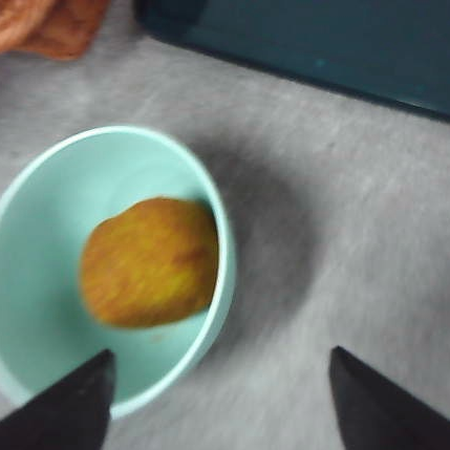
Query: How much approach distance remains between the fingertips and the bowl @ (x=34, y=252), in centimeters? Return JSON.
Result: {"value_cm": 11.1}
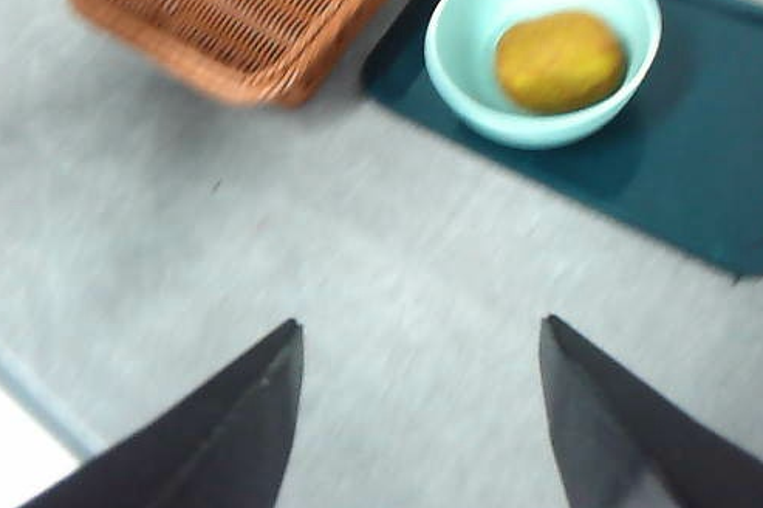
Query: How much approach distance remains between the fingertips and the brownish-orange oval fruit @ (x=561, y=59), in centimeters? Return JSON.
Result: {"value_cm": 26.5}
